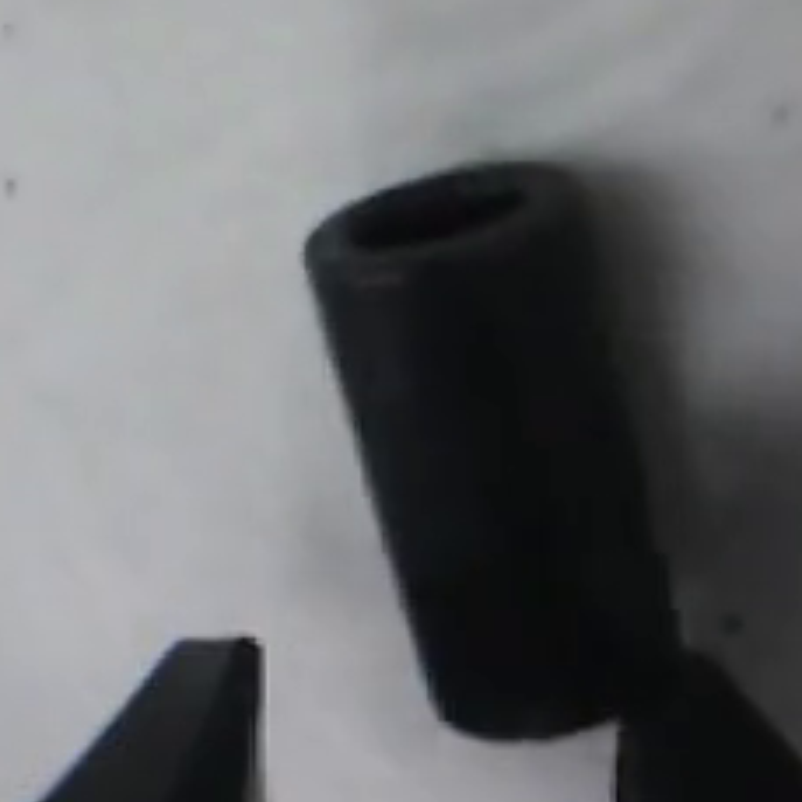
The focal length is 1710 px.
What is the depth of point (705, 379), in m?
0.113
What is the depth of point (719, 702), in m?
0.107
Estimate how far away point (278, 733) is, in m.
0.150
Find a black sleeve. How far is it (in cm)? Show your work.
Pixel: (481, 439)
Endpoints: (432, 177), (584, 731)
Size in pixels = sqrt((584 - 432)**2 + (731 - 177)**2) = 574 px
Real size ~ 3.7 cm
Depth = focal length * real size / size in pixels = 1710 * 3.7 / 574 = 11.0 cm
